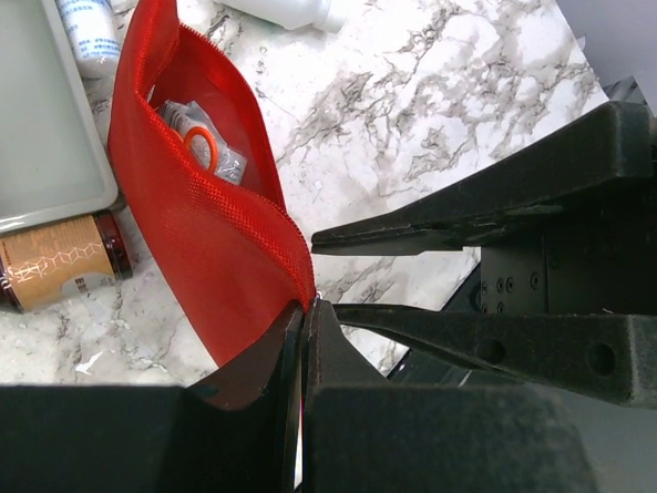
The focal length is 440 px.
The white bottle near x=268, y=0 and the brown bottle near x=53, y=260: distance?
Roughly 23.0 cm in a straight line.

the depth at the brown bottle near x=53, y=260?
It's 23.3 cm away.

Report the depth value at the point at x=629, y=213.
About 11.5 cm from the camera.

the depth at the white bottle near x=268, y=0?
The white bottle near x=268, y=0 sits about 31.6 cm away.

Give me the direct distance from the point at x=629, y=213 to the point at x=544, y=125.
Approximately 43.2 cm.

